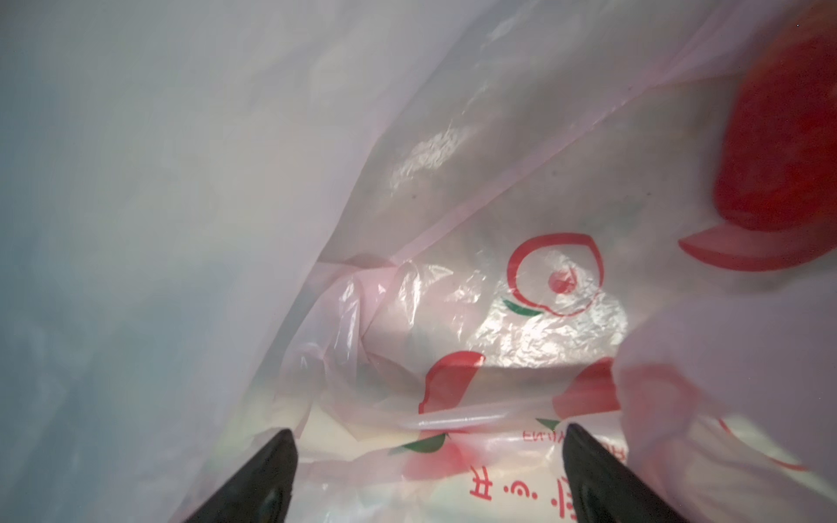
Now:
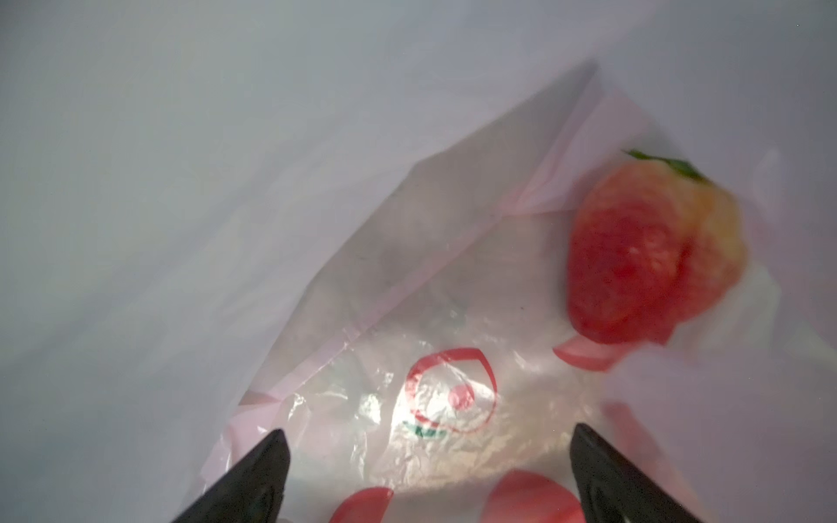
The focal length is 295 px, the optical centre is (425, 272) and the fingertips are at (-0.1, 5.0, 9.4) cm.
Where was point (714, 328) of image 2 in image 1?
out of view
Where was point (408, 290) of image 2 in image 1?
[523, 173]
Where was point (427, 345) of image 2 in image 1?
[537, 228]
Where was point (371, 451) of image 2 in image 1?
[469, 320]
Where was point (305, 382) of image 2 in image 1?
[420, 252]
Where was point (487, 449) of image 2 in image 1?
[583, 334]
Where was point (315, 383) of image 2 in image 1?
[428, 255]
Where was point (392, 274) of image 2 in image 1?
[509, 156]
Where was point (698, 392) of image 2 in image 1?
out of view
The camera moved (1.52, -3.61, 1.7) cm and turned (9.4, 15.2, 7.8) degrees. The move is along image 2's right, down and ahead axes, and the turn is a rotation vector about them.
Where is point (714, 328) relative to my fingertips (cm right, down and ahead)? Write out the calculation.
Same point in image 1: out of view, so can't triangulate
Depth by eye ≈ 14.0 cm
Right of the camera ≈ 13.8 cm
Down from the camera ≈ 2.5 cm
Offset = (right, down, depth) − fingertips = (13.8, 2.5, 14.0) − (-0.1, 5.0, 9.4) = (13.9, -2.5, 4.6) cm
Between the fingers? no
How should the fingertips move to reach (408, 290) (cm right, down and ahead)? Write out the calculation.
Same point in image 1: (523, 173)
Lens distortion: small, but non-square pixels can throw off triangulation
Depth by eye ≈ 16.0 cm
Right of the camera = (x − centre x) × depth / focal length = (408 − 425) × 16.0 / 295 = -0.9 cm
Down from the camera = (y − centre y) × depth / focal length = (290 − 272) × 16.0 / 295 = 1.0 cm
Offset = (right, down, depth) − fingertips = (-0.9, 1.0, 16.0) − (-0.1, 5.0, 9.4) = (-0.8, -4.0, 6.6) cm
Between the fingers? no
